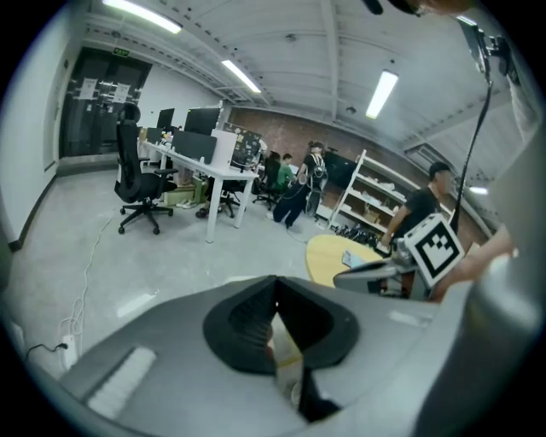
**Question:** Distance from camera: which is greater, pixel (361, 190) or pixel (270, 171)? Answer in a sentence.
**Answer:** Comparing pixel (270, 171) and pixel (361, 190), the more distant object is pixel (361, 190).

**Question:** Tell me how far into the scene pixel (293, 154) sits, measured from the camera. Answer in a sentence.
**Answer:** Seen from the camera, pixel (293, 154) lies at a depth of 3.52m.

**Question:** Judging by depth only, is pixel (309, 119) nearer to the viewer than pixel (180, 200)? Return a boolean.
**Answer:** false

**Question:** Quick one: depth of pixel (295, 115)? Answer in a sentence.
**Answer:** The z-distance from the camera to pixel (295, 115) is 3.16m.

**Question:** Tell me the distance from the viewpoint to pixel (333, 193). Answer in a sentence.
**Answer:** In this image, the depth of pixel (333, 193) is roughly 3.36m.

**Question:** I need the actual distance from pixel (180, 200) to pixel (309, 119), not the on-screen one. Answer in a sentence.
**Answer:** The distance separating pixel (180, 200) and pixel (309, 119) is roughly 3.75m.

